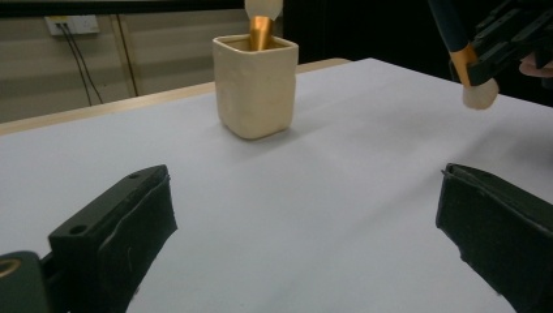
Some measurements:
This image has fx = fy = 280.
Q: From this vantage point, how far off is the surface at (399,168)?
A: 0.318 metres
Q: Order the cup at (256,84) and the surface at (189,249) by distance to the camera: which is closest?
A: The surface at (189,249)
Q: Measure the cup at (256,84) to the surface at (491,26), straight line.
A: 0.248 metres
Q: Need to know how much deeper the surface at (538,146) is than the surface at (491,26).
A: 0.085 metres
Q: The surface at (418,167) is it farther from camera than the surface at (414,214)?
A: Yes
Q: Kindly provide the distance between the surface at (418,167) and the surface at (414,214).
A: 0.082 metres
